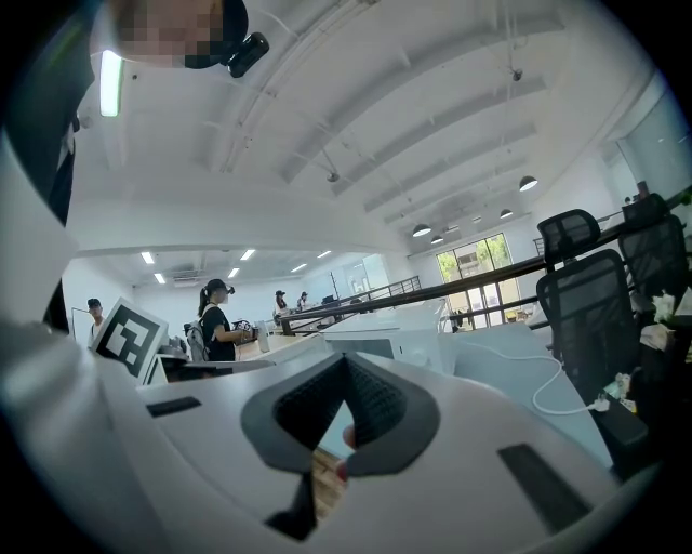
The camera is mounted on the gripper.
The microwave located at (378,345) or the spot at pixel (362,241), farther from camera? The more distant is the spot at pixel (362,241).
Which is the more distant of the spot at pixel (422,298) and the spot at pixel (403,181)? The spot at pixel (403,181).
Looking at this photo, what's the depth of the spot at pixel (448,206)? Maybe 501 cm.
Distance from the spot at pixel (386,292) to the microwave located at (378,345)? Looks like 455 cm.
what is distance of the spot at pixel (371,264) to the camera Roughly 539 cm from the viewpoint.
